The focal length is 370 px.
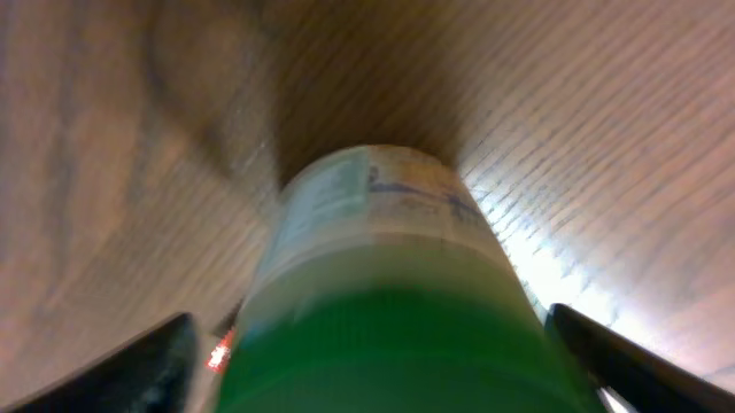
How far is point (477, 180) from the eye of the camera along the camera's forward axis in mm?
123

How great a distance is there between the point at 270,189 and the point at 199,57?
4.5 centimetres

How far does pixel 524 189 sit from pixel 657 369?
7.1 cm

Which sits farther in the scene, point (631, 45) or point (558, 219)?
point (558, 219)

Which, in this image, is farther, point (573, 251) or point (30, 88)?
point (573, 251)

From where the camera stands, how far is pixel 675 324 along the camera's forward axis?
151 mm

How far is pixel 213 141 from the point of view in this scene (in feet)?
0.39

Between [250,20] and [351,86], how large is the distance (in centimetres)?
3.3

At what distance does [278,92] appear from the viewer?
11.1cm

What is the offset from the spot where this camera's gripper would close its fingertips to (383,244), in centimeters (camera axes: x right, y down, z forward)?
(0.4, -2.7, -2.1)

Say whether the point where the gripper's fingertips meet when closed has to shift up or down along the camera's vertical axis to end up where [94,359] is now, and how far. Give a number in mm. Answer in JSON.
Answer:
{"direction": "down", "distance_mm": 33}

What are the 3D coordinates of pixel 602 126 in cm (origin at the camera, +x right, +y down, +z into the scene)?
(7.4, -2.4, 11.5)

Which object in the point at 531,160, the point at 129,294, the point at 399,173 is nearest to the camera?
the point at 399,173

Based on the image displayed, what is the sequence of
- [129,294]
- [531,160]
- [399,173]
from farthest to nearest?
[129,294] → [531,160] → [399,173]

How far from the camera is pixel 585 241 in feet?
0.44

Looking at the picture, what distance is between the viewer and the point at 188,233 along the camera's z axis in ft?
0.43

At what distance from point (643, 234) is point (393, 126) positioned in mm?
99

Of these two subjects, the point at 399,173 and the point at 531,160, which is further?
the point at 531,160

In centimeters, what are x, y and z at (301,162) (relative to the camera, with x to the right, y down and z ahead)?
(-2.0, -1.4, 12.1)

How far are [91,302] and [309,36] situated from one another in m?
0.13

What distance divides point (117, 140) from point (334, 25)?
0.254 feet

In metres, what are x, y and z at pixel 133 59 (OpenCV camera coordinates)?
(-0.067, -0.042, 0.107)

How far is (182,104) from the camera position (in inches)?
4.43

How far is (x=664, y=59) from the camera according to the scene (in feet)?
0.35

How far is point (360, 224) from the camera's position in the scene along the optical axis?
8.1 centimetres

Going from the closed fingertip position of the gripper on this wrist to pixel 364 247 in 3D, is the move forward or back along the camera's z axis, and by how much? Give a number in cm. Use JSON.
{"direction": "back", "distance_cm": 2.1}

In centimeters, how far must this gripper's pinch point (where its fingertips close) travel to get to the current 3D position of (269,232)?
5.6
